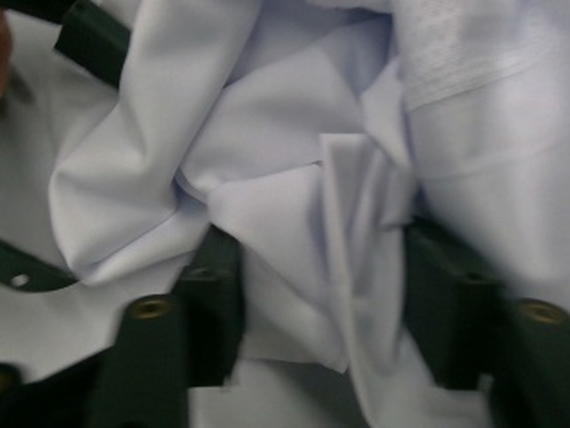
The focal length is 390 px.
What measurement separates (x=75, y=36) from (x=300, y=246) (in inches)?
4.00

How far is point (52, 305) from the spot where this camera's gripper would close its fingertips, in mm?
82

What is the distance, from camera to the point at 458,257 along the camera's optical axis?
73 mm

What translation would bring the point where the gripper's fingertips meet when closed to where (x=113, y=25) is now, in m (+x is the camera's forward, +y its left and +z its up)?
(0.009, 0.063, 0.068)

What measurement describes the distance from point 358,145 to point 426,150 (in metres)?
0.014

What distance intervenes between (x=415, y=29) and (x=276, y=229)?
51 mm

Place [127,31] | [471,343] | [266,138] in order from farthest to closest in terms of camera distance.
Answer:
[127,31] → [266,138] → [471,343]

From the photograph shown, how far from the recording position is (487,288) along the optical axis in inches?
2.62

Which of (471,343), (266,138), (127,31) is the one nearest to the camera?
(471,343)

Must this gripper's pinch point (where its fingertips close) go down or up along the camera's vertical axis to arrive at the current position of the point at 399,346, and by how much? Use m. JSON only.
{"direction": "down", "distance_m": 0.021}

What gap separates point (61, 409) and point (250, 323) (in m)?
0.038

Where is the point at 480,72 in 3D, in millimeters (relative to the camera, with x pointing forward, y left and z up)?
(81, -41, 30)

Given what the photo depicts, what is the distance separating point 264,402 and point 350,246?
0.165ft

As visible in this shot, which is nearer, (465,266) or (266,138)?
(465,266)

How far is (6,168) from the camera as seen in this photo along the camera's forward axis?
0.141 meters

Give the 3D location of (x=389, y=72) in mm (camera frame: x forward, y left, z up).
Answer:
(80, -22, 29)

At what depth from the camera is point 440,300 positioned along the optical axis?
0.072 m

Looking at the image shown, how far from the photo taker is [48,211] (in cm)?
13.2

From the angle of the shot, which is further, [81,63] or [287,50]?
[81,63]

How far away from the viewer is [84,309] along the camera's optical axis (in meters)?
0.116

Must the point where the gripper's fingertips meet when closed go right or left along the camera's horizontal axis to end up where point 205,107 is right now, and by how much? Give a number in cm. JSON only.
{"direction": "left", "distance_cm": 2.8}

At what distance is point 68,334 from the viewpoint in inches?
4.43

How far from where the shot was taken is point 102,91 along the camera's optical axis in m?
0.151

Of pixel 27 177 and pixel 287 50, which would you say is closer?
pixel 287 50

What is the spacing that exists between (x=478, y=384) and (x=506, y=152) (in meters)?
0.047

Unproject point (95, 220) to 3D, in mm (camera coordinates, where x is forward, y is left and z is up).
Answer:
(107, 53, -2)

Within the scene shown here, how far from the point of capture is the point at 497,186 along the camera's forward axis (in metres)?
0.080
